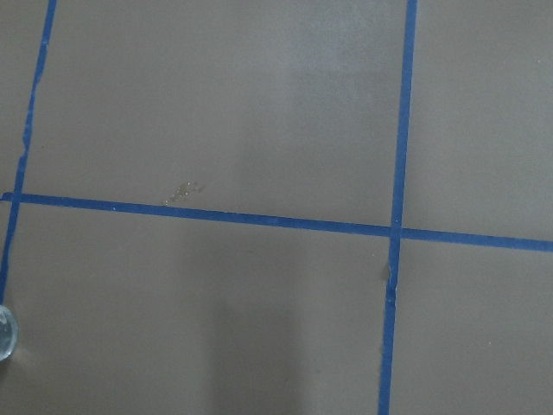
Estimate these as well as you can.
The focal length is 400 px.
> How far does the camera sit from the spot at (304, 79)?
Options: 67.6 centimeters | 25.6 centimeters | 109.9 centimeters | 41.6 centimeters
41.6 centimeters
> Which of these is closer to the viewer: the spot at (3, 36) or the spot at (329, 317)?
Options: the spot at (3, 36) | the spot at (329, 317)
the spot at (329, 317)
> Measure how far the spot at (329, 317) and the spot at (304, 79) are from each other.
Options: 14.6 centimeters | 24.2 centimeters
24.2 centimeters
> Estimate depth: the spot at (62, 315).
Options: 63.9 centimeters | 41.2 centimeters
41.2 centimeters
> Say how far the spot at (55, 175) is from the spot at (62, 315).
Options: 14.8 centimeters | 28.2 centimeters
14.8 centimeters
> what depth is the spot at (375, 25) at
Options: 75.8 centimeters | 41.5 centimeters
41.5 centimeters
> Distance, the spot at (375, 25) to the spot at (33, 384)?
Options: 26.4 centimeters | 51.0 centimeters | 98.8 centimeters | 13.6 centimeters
51.0 centimeters
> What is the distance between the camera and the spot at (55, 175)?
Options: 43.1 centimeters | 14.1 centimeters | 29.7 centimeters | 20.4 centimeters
43.1 centimeters
